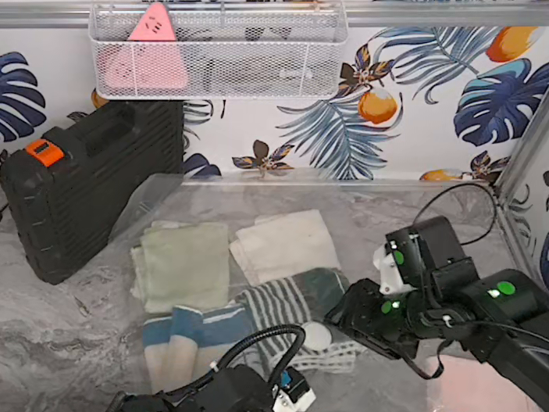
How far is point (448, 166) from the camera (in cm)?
125.3
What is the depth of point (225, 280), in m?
1.044
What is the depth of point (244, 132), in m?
1.185
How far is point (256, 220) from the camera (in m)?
1.150
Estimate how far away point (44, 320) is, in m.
1.032
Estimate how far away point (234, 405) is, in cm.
59.6
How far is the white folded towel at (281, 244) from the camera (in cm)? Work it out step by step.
Real span ≈ 19.3 cm
Opposite edges: (232, 253), (330, 235)
Span in pixels = √((330 − 232)² + (253 − 235)²) = 100 px
Focal length ≈ 580 px
Depth = focal length × real span ÷ span in pixels = 580 × 19.3 ÷ 100 = 111.9 cm
